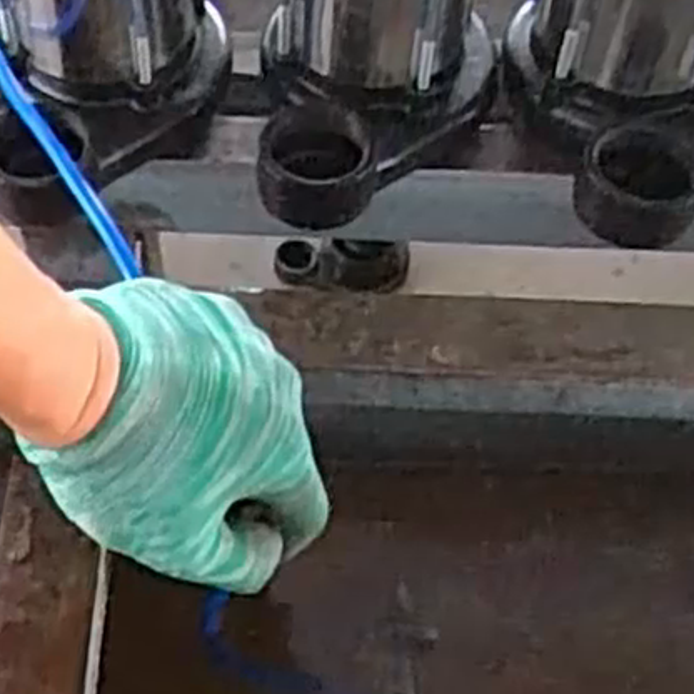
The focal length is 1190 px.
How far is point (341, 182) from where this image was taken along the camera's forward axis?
56.1 cm

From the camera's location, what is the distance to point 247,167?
610 mm

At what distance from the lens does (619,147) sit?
1.923 feet

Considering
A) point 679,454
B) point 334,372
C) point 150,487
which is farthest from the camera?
point 679,454

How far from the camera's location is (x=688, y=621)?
1.985 feet

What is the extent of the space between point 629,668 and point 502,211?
229 mm

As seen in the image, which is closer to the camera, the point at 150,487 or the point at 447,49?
the point at 150,487

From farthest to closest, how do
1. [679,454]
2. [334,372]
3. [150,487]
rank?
[679,454] > [334,372] > [150,487]

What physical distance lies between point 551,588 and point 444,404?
0.115 meters

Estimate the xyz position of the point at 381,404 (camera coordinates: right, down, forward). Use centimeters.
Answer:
(1.5, 2.6, 57.3)

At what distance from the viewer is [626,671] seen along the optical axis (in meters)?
0.605

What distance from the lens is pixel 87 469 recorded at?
0.427 metres

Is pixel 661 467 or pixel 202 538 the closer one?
pixel 202 538

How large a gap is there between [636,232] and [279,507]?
221 millimetres

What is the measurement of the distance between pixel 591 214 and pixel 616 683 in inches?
8.81

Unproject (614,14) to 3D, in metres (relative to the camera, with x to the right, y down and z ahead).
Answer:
(0.126, -0.157, 0.565)

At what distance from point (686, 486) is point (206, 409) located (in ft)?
0.957

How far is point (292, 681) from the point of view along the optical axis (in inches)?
23.74

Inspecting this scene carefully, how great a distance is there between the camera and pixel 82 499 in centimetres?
43.3

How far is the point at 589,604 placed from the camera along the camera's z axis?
0.615 m

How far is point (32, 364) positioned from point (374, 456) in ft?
0.829

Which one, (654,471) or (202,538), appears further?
(654,471)

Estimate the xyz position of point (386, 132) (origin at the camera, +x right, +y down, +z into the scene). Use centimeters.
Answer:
(1.9, -10.5, 58.2)
